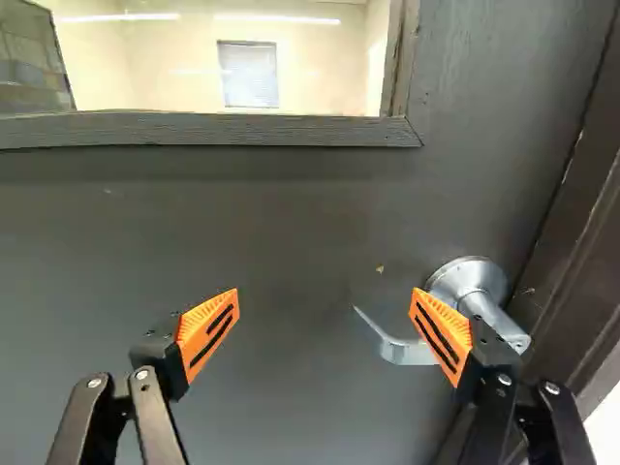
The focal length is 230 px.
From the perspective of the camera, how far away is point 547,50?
0.160 metres

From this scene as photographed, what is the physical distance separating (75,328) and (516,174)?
44.3 centimetres

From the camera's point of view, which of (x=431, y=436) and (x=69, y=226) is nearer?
(x=69, y=226)

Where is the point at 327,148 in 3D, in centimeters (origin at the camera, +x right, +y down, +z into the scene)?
(0.8, -7.2, 17.7)

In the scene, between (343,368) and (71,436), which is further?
(343,368)

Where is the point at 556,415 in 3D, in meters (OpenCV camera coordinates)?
(0.094, 0.068, 0.087)

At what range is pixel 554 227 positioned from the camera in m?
0.209

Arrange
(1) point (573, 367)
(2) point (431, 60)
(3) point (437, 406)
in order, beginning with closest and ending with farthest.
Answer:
(2) point (431, 60), (1) point (573, 367), (3) point (437, 406)

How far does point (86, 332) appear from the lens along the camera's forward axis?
0.229 meters

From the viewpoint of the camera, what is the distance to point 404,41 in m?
0.159

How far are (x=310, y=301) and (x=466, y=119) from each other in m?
0.206

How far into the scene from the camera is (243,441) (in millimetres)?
325

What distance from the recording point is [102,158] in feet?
0.550

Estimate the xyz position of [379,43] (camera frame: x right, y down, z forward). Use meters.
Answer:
(0.047, -0.153, 0.174)

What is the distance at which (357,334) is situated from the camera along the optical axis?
0.260 meters

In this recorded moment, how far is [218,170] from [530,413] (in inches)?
9.02

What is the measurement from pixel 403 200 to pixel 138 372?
0.204m

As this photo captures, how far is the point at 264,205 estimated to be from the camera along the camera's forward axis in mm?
191

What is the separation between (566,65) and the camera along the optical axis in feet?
0.538

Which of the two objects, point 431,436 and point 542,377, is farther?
point 431,436

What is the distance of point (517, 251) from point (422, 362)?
15.3 centimetres

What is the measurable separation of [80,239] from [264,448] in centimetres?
35.9

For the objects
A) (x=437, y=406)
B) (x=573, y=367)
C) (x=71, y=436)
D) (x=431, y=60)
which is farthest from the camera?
(x=437, y=406)
